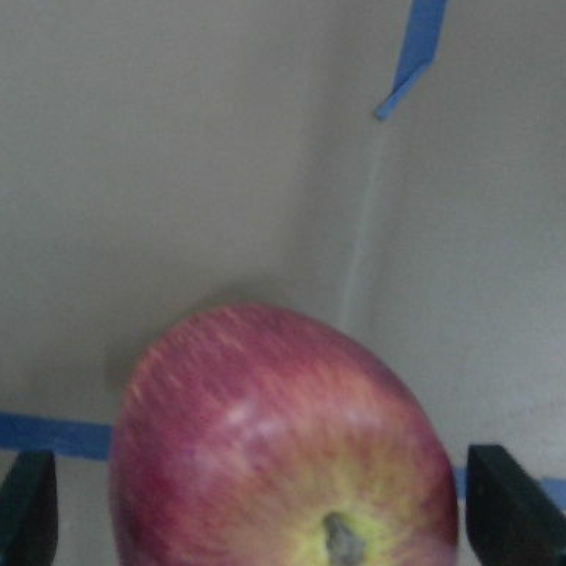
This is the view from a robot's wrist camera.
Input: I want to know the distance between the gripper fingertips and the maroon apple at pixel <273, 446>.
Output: About 0.032m
